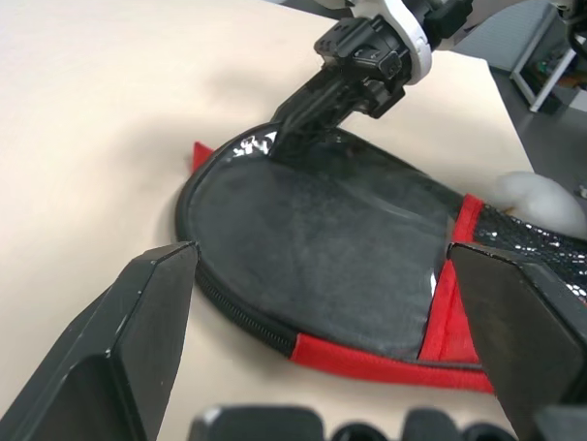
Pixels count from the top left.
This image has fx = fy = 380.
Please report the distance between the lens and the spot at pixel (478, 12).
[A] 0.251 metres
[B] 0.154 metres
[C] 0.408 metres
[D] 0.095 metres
A
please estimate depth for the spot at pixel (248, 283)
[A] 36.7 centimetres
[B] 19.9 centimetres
B
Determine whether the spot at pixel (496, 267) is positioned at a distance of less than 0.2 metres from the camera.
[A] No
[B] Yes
B
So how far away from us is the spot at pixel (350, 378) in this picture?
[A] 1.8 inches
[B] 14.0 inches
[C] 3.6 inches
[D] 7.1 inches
D
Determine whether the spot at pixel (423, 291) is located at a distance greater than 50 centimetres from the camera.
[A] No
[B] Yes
A
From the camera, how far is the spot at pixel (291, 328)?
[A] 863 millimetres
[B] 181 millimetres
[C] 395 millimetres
B
